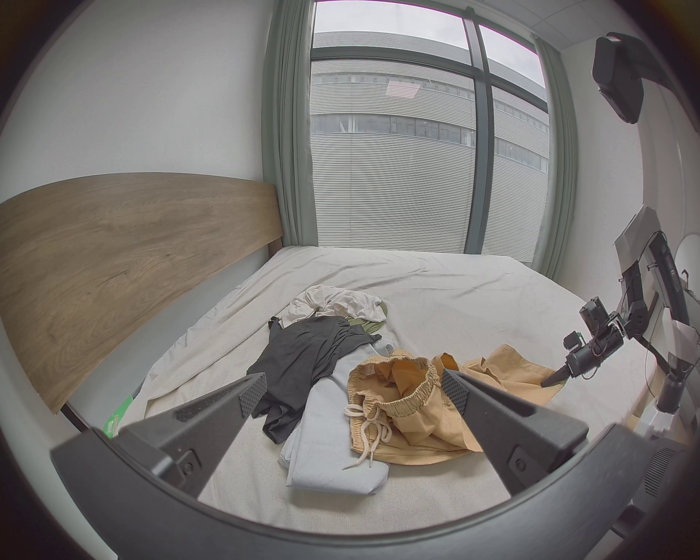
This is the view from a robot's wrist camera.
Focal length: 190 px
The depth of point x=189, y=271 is 519 millimeters.
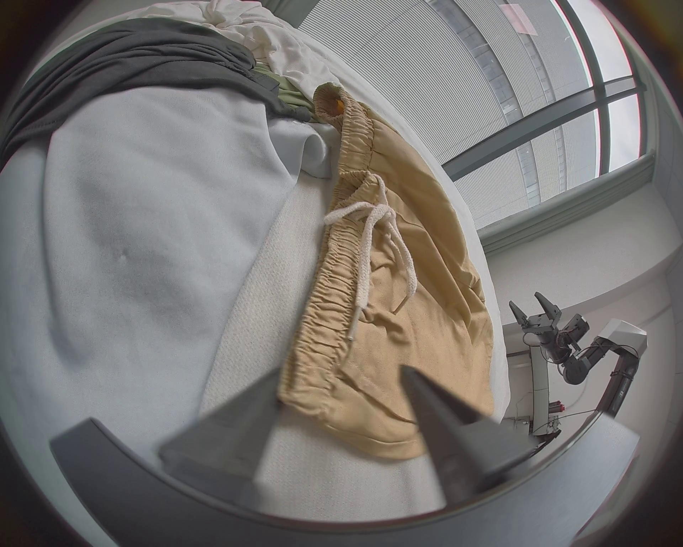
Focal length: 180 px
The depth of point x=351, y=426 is 82 millimeters.
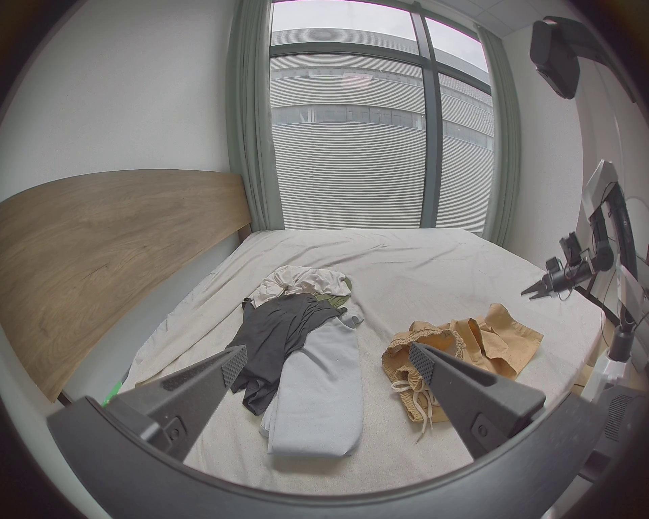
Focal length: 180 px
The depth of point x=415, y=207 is 1506 millimeters.
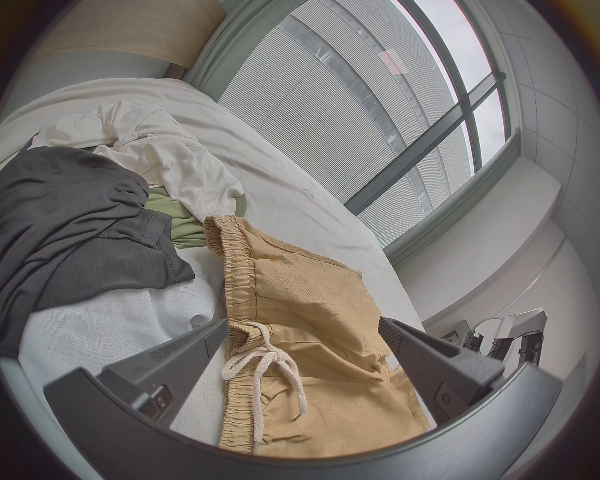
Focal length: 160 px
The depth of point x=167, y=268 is 120 millimeters.
